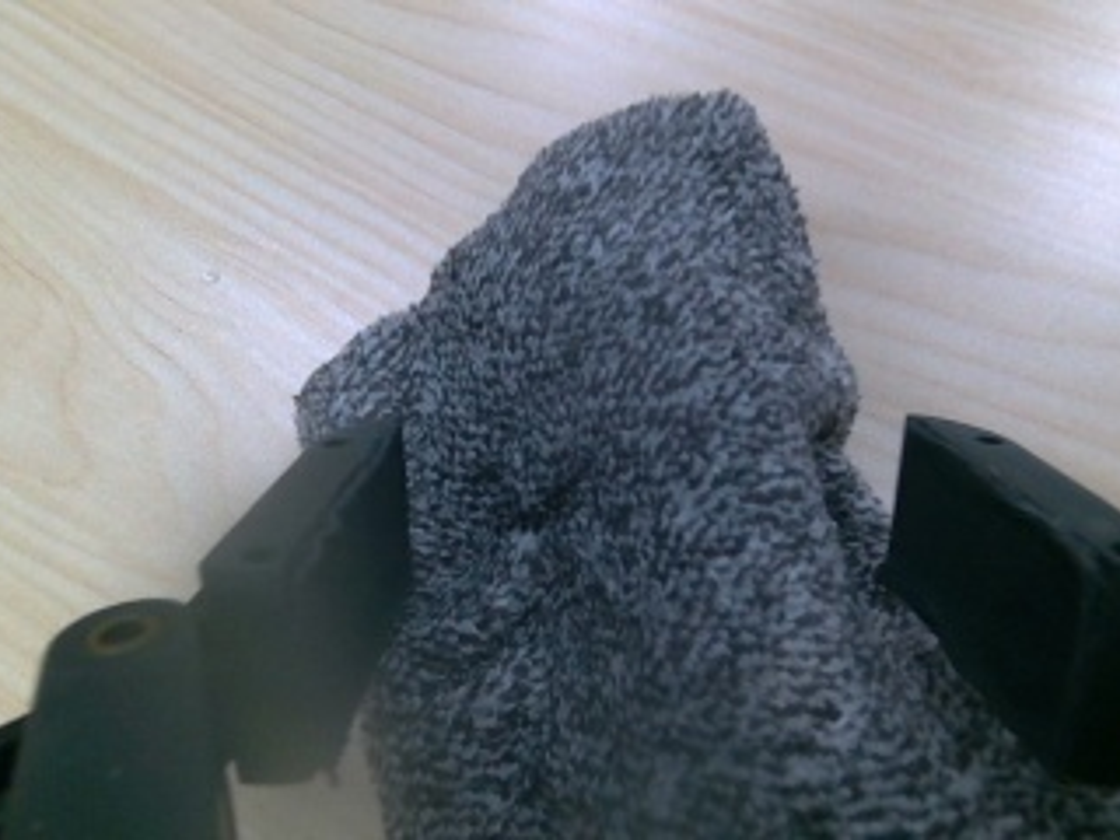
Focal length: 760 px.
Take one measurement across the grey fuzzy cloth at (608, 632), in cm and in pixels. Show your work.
Actual span ≈ 7.6 cm
Edge pixels: (377, 771), (861, 483)
Apparent span = √((861 − 377)² + (771 − 483)²) = 563 px
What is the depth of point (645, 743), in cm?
7.7
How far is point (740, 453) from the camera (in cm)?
8.1
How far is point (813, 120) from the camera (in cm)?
17.5
